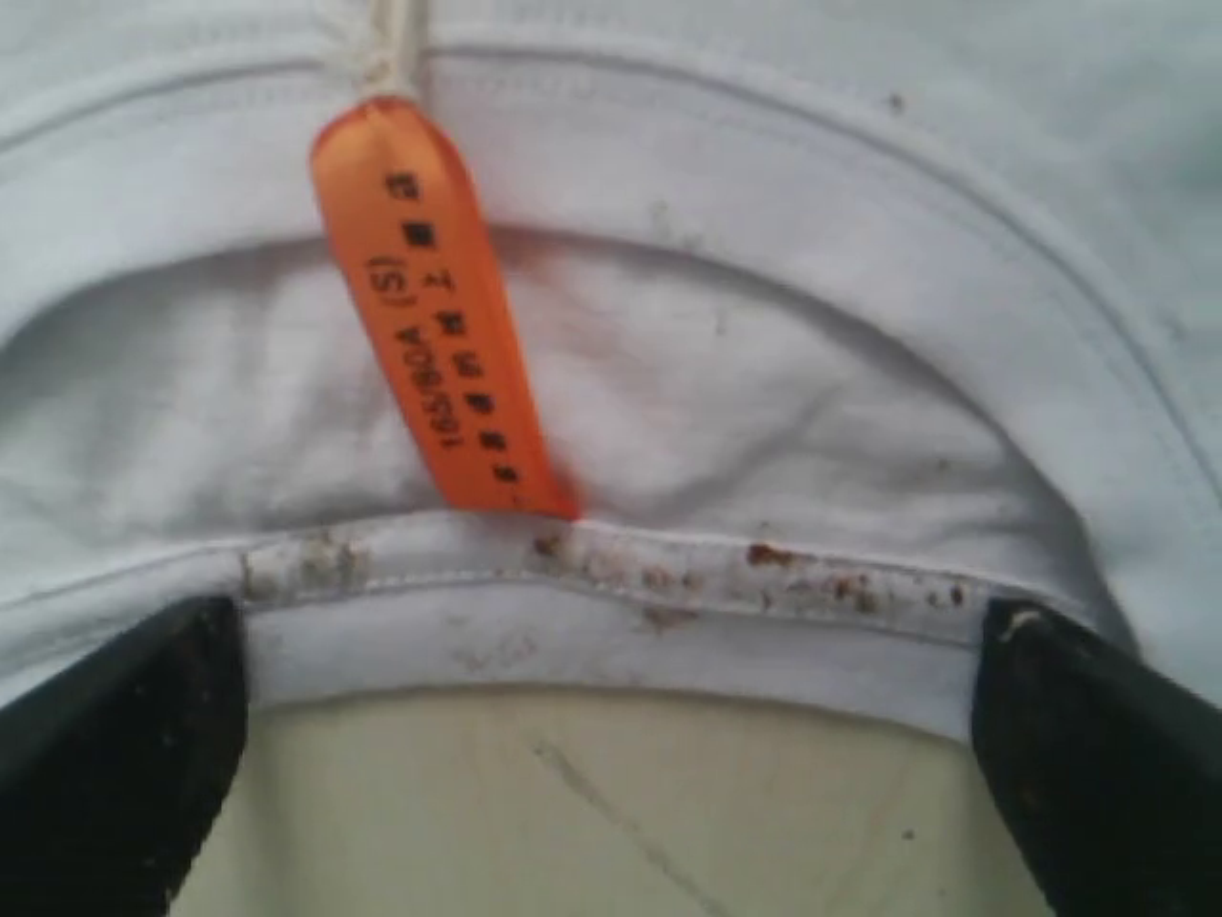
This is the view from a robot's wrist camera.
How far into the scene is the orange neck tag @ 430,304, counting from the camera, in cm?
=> Maybe 9.5 cm.
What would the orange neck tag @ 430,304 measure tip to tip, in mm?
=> I'd guess 46 mm.
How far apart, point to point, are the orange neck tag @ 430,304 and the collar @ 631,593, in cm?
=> My estimate is 4.4 cm.
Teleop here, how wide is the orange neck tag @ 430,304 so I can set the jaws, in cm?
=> 1.4 cm, roughly.
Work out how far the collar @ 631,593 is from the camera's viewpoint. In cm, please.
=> 11.5 cm, roughly.
